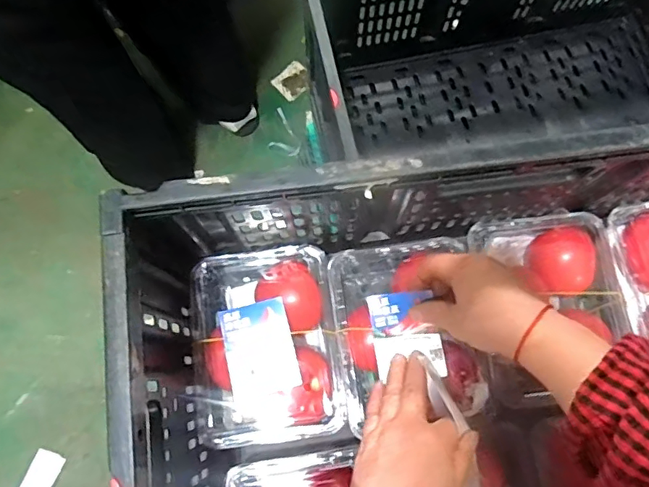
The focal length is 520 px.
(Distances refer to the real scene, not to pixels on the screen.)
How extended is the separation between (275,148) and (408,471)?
0.98 m

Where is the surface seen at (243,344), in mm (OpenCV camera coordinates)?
(-73, 91, 468)

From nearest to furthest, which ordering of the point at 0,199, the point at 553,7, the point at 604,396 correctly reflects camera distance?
the point at 604,396 → the point at 553,7 → the point at 0,199

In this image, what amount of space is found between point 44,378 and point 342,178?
1.01 metres

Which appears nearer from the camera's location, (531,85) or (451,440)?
(451,440)

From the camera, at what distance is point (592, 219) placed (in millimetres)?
515

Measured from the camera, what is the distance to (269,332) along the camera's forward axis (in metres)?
0.47

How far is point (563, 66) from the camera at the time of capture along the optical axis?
0.90 metres

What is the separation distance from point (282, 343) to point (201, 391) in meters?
0.09

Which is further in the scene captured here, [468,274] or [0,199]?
[0,199]

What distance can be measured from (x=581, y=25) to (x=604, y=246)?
58.4 centimetres

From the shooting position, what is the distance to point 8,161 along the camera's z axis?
1.23 m

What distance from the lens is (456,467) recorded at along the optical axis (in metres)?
0.38

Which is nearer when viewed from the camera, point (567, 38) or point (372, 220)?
point (372, 220)

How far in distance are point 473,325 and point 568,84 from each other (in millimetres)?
662

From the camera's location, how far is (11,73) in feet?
2.23

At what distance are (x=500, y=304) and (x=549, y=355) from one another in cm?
4.9

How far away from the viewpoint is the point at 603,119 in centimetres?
87.7

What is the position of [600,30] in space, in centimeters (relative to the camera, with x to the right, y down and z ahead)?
(48.6, -37.6, 92.0)

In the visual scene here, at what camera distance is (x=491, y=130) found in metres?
0.87

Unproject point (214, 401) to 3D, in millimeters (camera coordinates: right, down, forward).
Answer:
(-98, 141, 466)

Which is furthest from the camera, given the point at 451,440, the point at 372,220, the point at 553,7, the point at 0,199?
the point at 0,199

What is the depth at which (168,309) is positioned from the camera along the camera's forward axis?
0.46m
